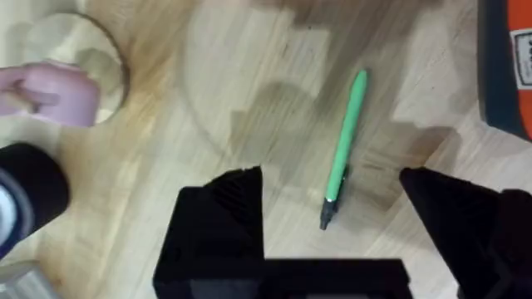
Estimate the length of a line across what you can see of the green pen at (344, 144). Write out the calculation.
Real size ≈ 14.6 cm
Edges: (323, 230), (364, 70)
Apparent size = √((364 - 323)² + (230 - 70)²) = 165 px
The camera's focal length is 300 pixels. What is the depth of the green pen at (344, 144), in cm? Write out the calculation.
Depth = focal length × real size / apparent size = 300 × 14.6 / 165 = 26.5 cm
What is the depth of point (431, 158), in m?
0.248
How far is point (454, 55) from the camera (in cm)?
22.0
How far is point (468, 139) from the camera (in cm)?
23.8
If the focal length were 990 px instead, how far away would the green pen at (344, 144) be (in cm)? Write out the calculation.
Depth = focal length × real size / apparent size = 990 × 14.6 / 165 = 87.6 cm
